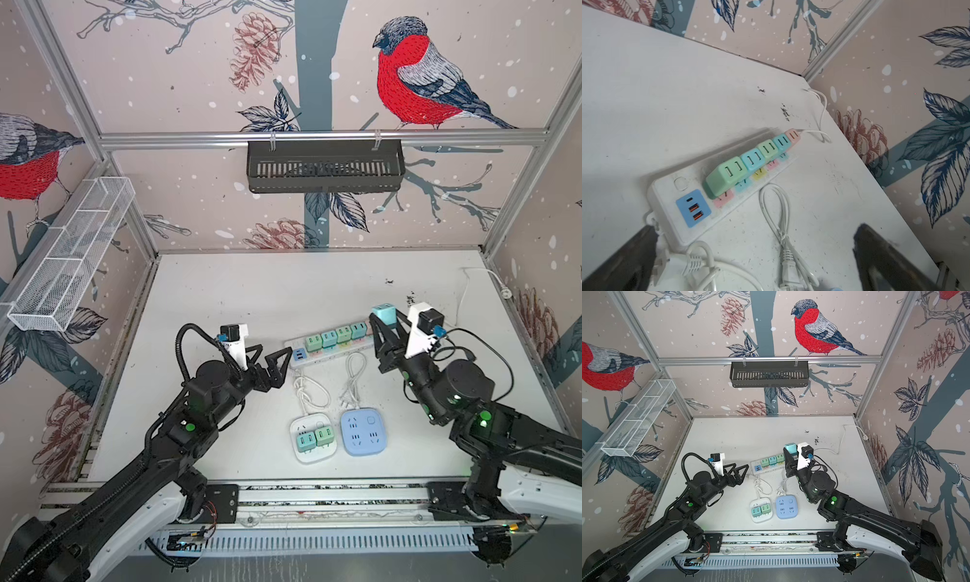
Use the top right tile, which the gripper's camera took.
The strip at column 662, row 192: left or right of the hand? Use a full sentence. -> Measured against the claw, the strip at column 662, row 192 lies left.
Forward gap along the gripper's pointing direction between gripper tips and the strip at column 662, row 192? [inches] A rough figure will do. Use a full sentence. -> For the fingertips to be even with the strip at column 662, row 192, the arm must advance 5 in.
